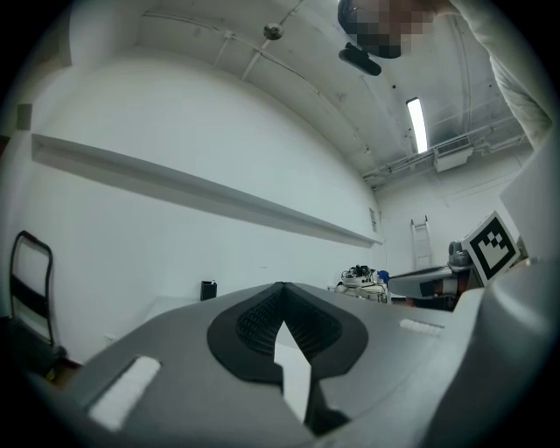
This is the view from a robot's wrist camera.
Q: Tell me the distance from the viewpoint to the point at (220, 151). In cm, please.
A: Looks like 194.9 cm.
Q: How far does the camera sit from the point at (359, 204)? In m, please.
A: 5.201 m from the camera.
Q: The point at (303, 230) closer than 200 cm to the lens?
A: no
